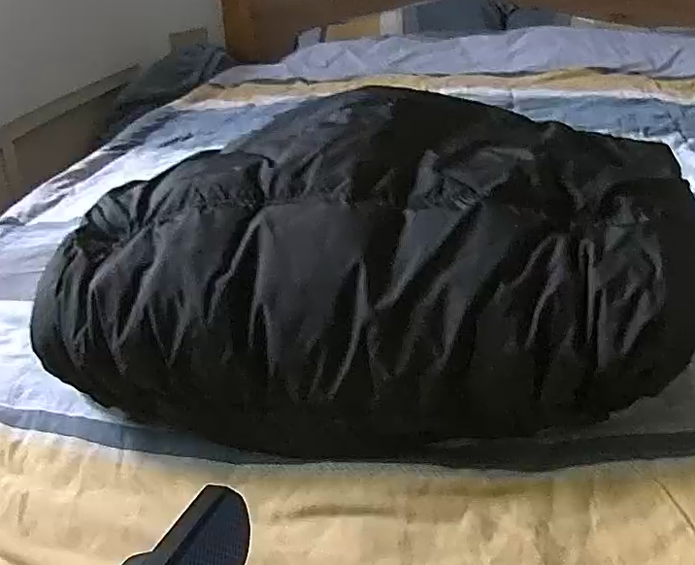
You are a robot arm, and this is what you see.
Please identify which of the surface at <91, 141> and the surface at <683, 514> is nearest the camera. Answer: the surface at <683, 514>
Now determine: the surface at <327, 14> or the surface at <613, 464>, which is farther from the camera? Answer: the surface at <327, 14>
Tell me the distance from the viewpoint to the surface at <203, 227>. Use inches. Answer: 17.1 inches
Judging from the image, how far is the surface at <683, 514> from the surface at <613, 464>? Use inches. Answer: 2.3 inches
what is distance of the surface at <442, 233> to the camera
Use inches. Answer: 15.2 inches
what is distance of the surface at <418, 539> to the camera
Use inches. Answer: 12.9 inches
Distance from the surface at <442, 233> to the surface at <418, 539>? Use inches. Answer: 7.6 inches
